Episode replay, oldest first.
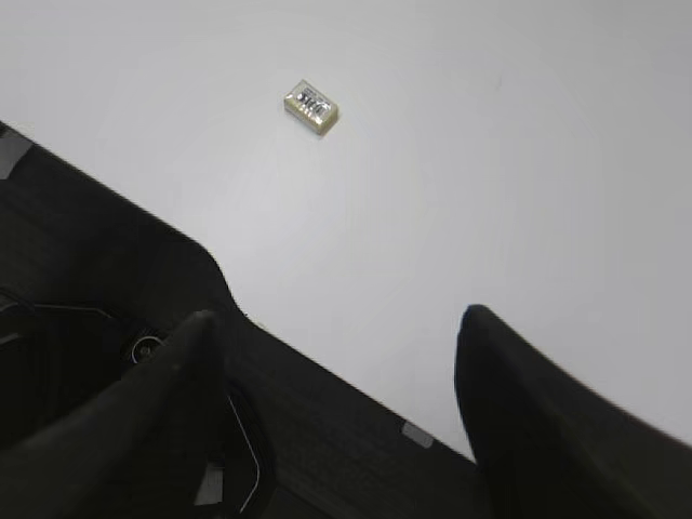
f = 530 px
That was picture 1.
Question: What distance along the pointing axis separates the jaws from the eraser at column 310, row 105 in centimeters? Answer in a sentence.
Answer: I'd say 25.7 centimetres.

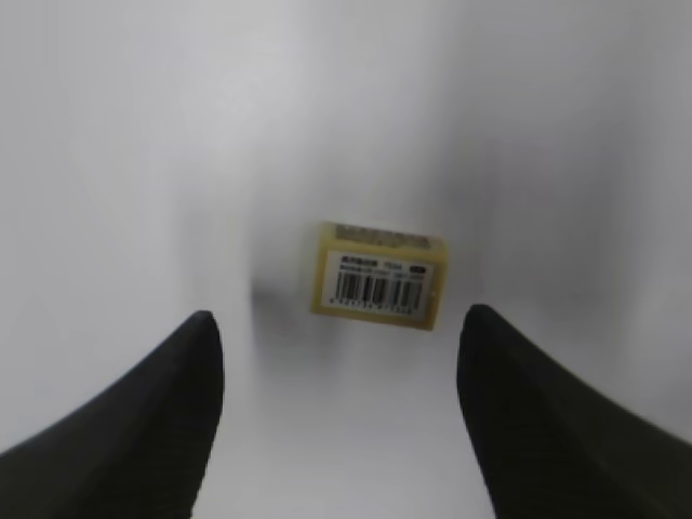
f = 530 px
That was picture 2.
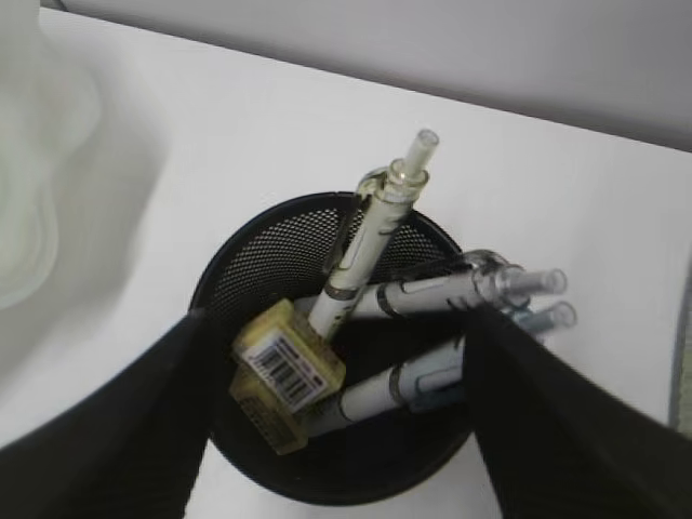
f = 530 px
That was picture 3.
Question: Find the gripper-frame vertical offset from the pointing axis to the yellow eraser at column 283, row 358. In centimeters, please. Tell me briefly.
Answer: 2.9 centimetres down.

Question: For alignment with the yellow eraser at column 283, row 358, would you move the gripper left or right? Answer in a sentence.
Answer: The answer is left.

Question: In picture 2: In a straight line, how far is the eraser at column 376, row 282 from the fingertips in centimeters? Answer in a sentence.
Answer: It measures 1.8 centimetres.

